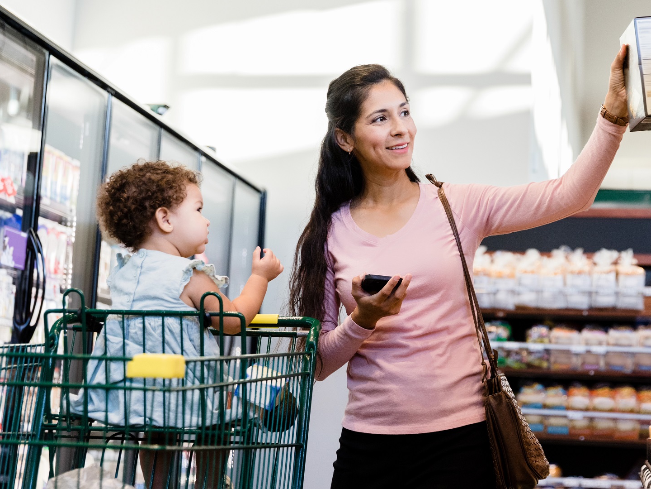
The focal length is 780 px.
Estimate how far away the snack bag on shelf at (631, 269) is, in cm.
450.0
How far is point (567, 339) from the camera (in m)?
4.551
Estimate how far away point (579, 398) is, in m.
4.496
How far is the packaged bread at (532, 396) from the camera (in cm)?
453.9
